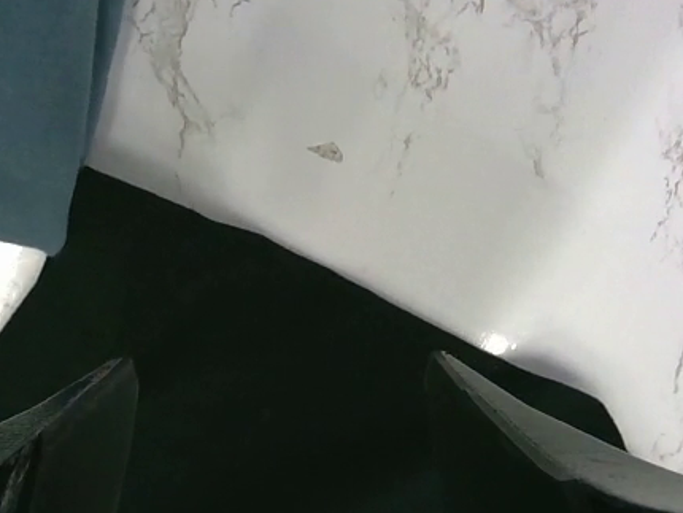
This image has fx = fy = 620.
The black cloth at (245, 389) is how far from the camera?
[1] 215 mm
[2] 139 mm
1

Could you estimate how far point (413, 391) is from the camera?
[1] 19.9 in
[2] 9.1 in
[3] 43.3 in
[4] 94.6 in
2

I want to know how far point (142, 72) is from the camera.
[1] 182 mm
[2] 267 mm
1

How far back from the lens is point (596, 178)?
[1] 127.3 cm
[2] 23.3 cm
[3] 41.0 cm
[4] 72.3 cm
2

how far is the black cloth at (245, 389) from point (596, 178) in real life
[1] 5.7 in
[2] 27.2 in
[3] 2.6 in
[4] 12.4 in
1

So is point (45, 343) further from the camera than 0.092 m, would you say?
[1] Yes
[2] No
1

